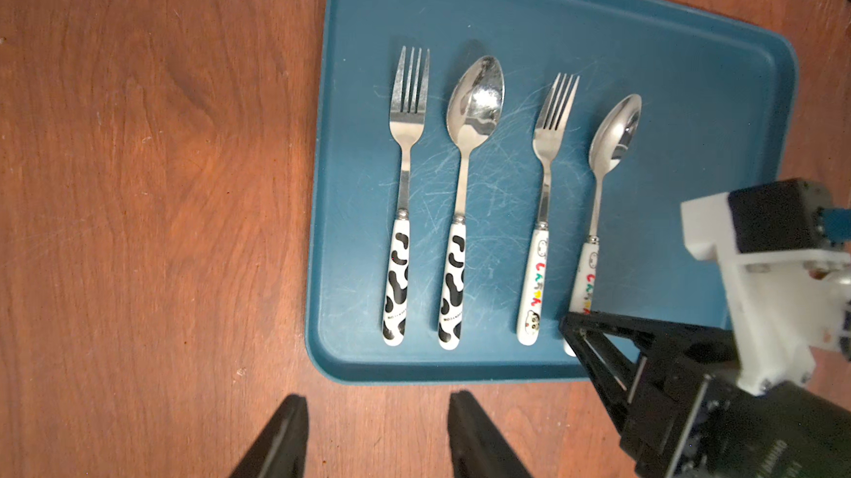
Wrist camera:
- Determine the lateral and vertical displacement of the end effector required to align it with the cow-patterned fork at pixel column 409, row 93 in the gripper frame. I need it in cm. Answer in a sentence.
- In the tool frame, pointing the fingers straight at the cow-patterned fork at pixel column 409, row 93 calls for a shift of 1.7cm to the right and 5.6cm up.
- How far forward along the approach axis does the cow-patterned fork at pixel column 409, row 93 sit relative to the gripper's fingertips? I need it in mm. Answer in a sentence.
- To be level with the cow-patterned fork at pixel column 409, row 93, the gripper must still advance 156mm.
